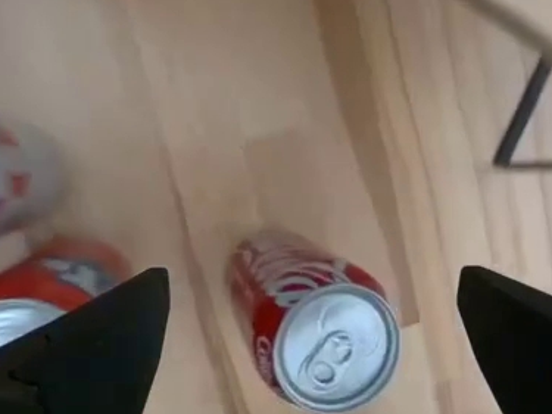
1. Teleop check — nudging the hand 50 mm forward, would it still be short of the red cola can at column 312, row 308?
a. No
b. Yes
b
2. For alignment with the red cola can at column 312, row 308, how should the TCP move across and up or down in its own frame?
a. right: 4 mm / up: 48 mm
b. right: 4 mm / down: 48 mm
b
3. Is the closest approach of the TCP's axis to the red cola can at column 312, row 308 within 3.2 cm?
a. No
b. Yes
a
